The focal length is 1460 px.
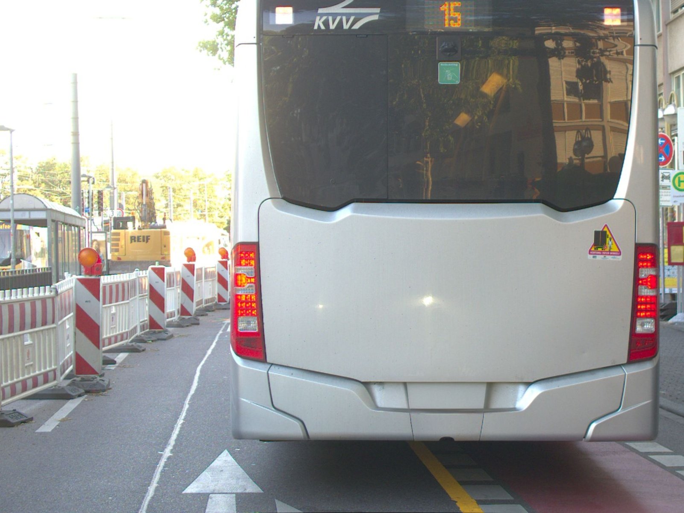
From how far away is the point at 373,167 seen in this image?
324 inches

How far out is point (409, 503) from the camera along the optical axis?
8626mm

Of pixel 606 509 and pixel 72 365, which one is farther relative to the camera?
pixel 72 365

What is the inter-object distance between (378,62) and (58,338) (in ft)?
22.8

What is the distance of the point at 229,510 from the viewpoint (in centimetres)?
837

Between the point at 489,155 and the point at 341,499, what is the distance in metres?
2.25

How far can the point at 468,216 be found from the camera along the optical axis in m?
8.17

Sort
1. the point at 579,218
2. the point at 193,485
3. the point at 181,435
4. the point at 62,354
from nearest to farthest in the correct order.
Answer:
the point at 579,218 < the point at 193,485 < the point at 181,435 < the point at 62,354

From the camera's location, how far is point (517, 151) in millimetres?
8173

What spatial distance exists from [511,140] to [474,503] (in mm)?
2171

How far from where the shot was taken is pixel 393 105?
27.0ft

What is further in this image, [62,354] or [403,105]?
[62,354]

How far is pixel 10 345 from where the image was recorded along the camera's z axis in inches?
491

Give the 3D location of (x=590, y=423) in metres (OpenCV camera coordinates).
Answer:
(1.39, 0.93, 8.21)

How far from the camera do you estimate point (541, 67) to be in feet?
26.8

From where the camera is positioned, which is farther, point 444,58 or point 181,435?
point 181,435

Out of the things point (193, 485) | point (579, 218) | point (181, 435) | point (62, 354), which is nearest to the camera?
point (579, 218)

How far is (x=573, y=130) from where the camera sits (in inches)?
324

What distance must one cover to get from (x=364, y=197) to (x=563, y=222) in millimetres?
1119

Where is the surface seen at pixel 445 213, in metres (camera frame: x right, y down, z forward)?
(0.58, -0.24, 8.18)

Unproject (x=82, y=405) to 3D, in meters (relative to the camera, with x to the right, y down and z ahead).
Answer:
(-2.46, 1.40, 13.94)

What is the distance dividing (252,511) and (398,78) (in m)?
2.55

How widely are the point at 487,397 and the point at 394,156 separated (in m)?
1.44
